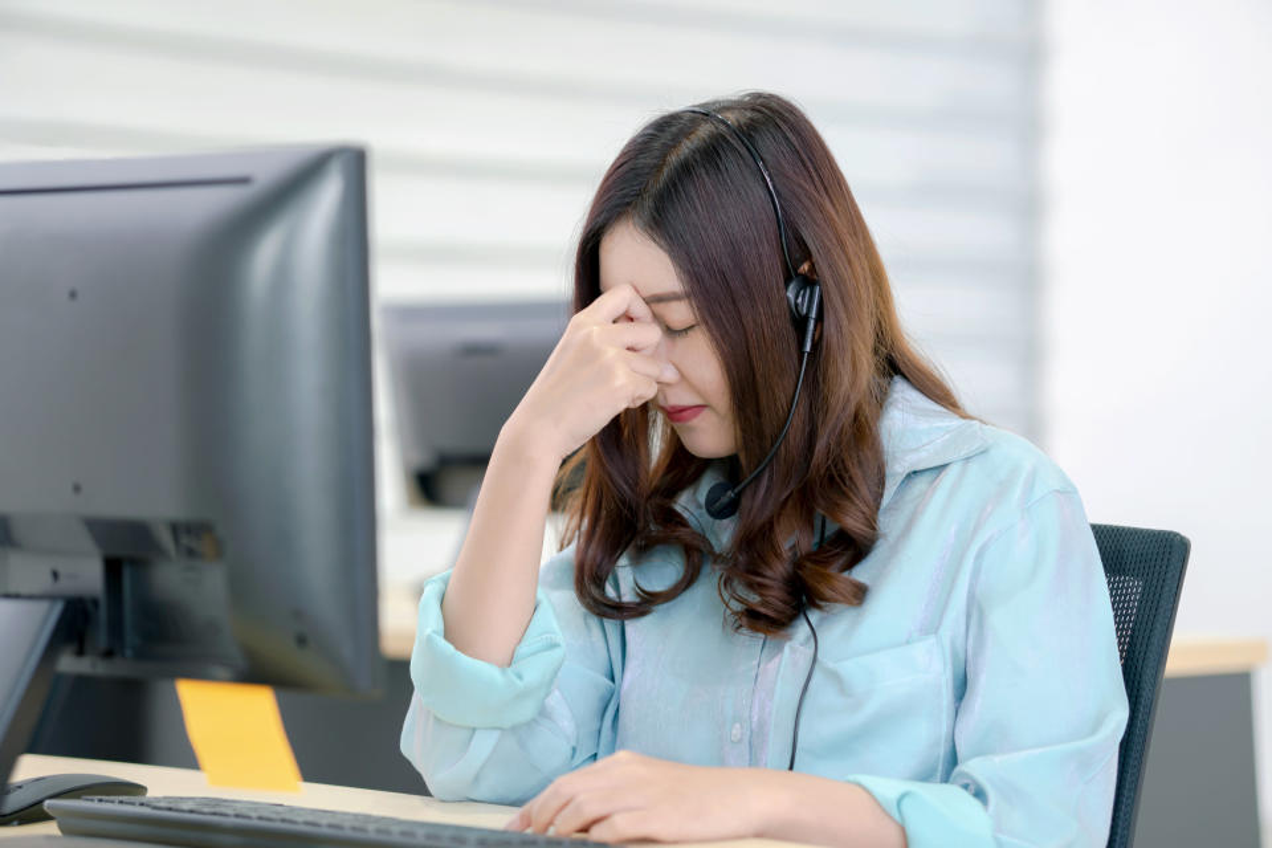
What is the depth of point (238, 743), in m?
1.812
